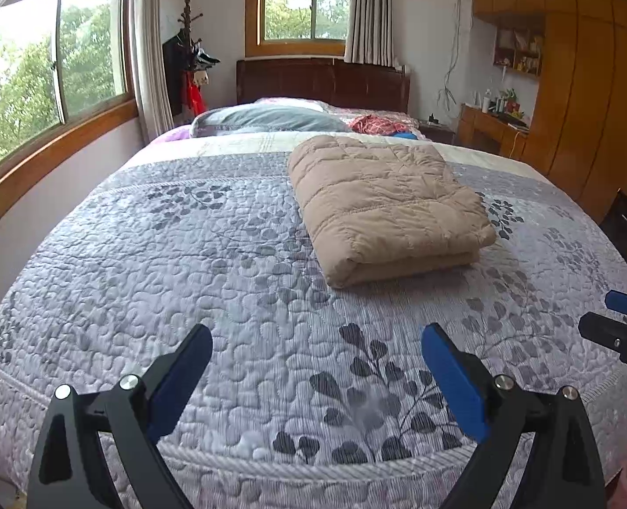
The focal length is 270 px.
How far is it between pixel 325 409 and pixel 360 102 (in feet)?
9.510

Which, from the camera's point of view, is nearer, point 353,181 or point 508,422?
point 508,422

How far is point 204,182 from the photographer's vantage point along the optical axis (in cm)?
51.7

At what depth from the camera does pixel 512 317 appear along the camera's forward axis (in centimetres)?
27.6

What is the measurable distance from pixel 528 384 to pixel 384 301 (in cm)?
21.0

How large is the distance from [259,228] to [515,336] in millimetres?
392

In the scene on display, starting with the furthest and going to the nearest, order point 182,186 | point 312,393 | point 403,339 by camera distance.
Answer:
point 182,186, point 403,339, point 312,393

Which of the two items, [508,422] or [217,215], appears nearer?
[508,422]

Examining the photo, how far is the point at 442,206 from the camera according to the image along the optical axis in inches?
12.41

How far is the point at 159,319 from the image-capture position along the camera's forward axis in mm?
267

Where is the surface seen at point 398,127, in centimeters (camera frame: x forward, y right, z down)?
(164.6, 58.0, -87.2)

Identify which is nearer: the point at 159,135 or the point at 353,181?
the point at 353,181

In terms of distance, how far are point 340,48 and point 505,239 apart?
9.144 ft

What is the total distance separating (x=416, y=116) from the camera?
2616 mm

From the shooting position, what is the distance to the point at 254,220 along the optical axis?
41.6 cm

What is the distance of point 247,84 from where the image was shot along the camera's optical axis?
7.734 ft

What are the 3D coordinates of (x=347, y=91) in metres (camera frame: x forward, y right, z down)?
(2.419, 0.350, -1.693)

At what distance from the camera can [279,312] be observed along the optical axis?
285mm

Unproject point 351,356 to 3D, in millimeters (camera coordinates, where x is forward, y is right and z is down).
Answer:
(249, 37, 99)

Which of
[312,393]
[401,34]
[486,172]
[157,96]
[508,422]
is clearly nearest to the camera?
[508,422]

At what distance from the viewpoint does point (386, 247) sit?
0.280m

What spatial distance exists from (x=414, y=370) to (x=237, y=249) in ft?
0.883

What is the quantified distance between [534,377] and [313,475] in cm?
26.4
